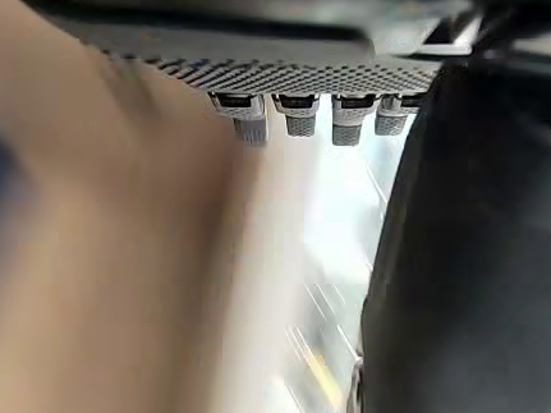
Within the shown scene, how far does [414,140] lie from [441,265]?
0.020 meters

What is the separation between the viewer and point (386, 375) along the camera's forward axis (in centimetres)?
6.7

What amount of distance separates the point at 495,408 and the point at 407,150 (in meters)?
0.044

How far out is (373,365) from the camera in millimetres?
70

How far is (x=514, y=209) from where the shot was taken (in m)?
0.044

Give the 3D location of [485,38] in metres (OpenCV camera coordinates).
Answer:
(0.027, -0.022, 0.046)

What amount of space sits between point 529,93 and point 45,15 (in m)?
0.064

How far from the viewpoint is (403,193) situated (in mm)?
61

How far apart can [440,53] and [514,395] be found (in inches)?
2.07

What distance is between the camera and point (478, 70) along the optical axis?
0.157ft

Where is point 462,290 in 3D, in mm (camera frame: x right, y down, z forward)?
(27, 12, 52)

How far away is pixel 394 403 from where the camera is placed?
67mm

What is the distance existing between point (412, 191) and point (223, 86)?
5.1 centimetres

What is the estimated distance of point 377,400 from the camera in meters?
0.070

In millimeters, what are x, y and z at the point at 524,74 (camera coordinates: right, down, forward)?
(32, -17, 45)

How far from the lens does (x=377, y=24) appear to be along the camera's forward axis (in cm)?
4.7

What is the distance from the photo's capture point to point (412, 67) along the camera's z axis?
2.34 inches
